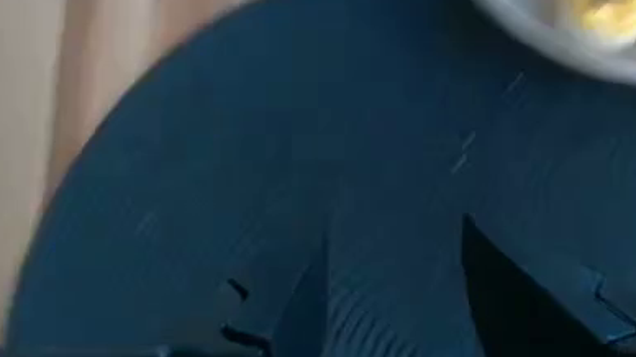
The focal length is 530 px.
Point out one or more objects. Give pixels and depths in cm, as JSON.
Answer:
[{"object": "beige plate", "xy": [508, 2], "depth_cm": 20.3}]

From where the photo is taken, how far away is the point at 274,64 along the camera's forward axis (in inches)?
9.68

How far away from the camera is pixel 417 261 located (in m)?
0.229

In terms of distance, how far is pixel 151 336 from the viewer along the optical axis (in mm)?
238

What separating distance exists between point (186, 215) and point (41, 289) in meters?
0.071

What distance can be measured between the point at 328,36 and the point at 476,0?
0.232 feet

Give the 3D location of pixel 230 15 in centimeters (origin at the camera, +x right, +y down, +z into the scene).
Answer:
(-4.1, -7.8, 25.2)

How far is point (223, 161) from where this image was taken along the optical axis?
0.244 meters

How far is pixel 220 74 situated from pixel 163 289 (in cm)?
9.9

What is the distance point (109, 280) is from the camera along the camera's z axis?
0.244 meters

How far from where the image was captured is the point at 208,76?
249 mm

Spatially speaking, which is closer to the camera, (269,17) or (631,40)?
(631,40)

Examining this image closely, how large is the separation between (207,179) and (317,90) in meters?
0.064

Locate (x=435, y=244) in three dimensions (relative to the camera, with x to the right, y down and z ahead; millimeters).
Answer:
(51, 28, 229)

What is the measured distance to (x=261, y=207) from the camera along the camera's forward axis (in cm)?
23.9

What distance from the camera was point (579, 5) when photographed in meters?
0.205

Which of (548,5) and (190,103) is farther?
(190,103)
